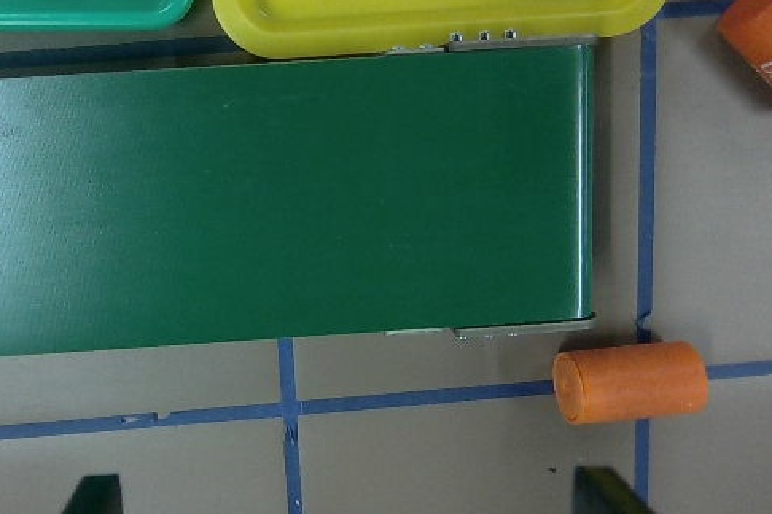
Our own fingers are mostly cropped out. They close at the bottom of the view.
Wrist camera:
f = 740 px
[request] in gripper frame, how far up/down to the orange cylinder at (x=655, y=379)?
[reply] It's 6.9 centimeters down in the gripper's frame.
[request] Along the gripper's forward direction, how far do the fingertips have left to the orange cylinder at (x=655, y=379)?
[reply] About 29.1 centimeters along the axis.
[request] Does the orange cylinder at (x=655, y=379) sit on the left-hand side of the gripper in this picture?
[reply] Nope.
